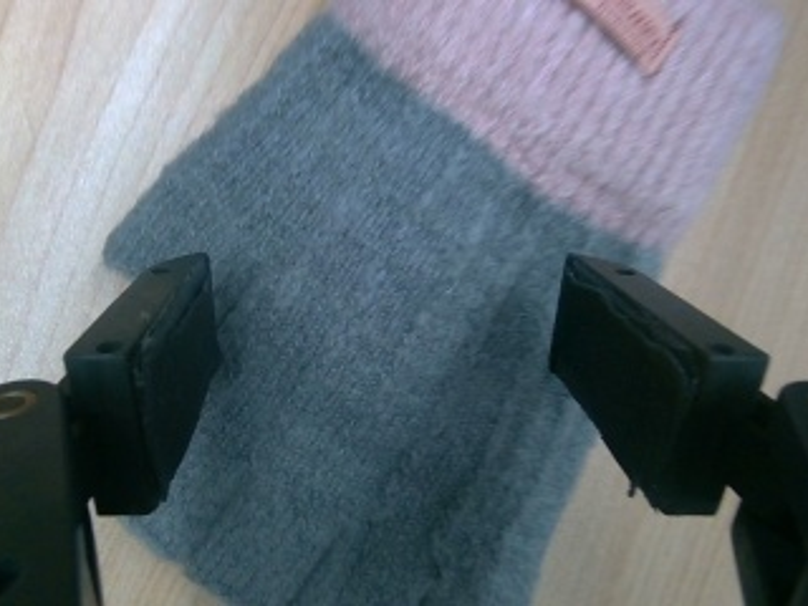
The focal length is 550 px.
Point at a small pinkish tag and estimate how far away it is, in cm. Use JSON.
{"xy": [629, 29], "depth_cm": 13.1}
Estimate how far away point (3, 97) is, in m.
0.122
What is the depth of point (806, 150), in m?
0.142
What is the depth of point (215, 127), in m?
0.125
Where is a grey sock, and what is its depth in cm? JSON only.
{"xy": [372, 486], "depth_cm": 11.0}
